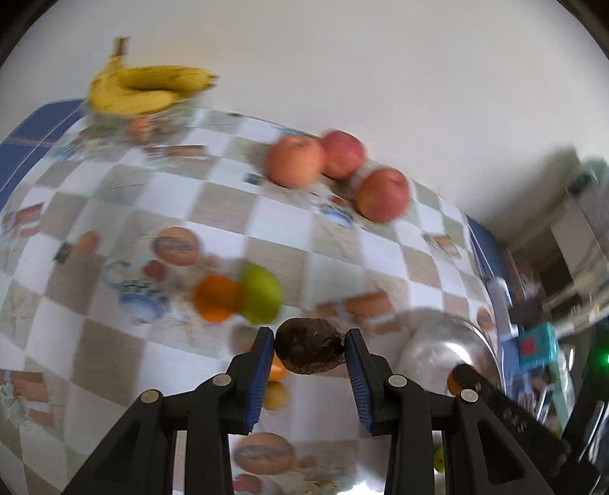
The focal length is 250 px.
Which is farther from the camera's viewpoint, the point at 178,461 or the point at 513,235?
the point at 513,235

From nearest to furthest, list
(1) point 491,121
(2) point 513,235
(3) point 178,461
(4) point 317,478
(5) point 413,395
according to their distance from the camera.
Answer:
(5) point 413,395
(3) point 178,461
(4) point 317,478
(1) point 491,121
(2) point 513,235

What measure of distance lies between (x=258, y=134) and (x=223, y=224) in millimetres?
197

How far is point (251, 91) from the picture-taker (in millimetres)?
342

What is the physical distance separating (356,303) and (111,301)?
240 mm

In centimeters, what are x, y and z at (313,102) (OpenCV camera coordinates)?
(1.4, -24.1, 35.6)

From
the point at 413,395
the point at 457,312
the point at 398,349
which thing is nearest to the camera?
the point at 413,395

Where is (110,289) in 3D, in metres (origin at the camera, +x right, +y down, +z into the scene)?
(-0.175, 0.033, 0.168)

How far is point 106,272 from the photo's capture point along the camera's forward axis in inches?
6.81

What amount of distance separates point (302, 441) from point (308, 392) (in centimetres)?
4.6

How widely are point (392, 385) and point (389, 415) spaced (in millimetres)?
11

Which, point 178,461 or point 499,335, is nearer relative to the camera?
point 178,461

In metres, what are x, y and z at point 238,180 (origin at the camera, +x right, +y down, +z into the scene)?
(-0.080, -0.083, 0.284)

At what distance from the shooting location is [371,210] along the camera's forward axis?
311 millimetres

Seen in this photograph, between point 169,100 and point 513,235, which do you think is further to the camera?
point 513,235

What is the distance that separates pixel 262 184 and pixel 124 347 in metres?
0.24

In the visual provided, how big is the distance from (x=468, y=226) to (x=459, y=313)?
9.64 inches

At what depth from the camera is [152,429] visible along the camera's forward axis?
1.72 inches

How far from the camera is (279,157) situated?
0.895 ft

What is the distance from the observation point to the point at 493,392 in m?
0.10

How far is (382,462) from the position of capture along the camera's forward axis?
0.529ft

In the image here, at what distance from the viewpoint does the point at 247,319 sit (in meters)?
0.19

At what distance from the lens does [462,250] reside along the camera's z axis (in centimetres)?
40.3
